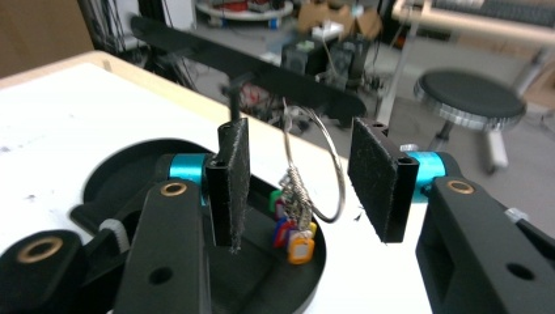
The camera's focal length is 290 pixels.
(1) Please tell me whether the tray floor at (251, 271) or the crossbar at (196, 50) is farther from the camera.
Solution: the tray floor
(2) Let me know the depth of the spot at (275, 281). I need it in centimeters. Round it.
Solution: about 28 cm
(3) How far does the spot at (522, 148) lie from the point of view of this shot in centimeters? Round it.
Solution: about 156 cm
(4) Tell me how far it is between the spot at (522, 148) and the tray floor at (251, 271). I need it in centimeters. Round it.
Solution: about 188 cm
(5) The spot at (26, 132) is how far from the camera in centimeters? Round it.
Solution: about 43 cm
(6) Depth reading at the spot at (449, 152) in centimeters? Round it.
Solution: about 150 cm
